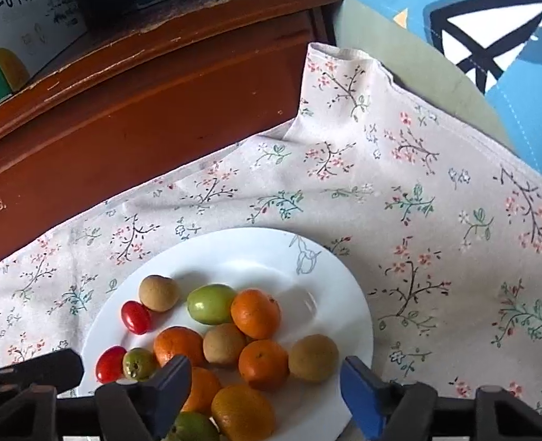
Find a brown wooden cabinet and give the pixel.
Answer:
(122, 101)

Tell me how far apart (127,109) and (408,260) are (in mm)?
286

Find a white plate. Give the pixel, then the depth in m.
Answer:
(322, 285), 0.260 m

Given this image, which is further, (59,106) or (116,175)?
(116,175)

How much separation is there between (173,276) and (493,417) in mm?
267

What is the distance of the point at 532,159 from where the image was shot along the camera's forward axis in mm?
180

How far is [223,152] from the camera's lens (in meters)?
0.414

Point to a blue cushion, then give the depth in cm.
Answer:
[533, 48], 15.2 cm

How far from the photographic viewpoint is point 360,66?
1.070 ft

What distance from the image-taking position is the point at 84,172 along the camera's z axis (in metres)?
0.377

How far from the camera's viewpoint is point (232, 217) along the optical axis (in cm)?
34.2

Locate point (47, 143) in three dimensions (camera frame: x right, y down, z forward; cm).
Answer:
(-22.0, -8.3, 34.1)

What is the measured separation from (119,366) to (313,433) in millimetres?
136

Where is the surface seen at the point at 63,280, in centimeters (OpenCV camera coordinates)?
(-20.6, 5.4, 34.8)

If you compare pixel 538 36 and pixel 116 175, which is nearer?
pixel 538 36

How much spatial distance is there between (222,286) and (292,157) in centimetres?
17.2

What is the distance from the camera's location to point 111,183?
396 mm

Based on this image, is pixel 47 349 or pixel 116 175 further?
pixel 116 175

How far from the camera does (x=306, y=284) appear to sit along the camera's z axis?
26.6cm

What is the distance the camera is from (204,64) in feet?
1.157
